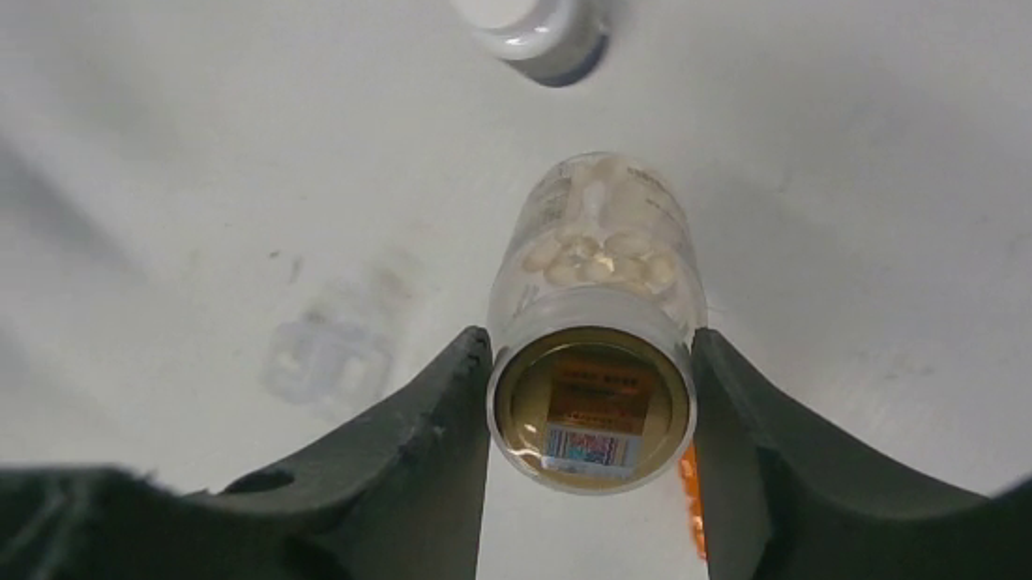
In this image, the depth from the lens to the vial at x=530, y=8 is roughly 276 millimetres.
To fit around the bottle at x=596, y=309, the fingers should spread 44 millimetres.
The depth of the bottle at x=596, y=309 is 133 millimetres.
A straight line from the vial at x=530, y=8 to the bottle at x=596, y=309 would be 179 millimetres long.
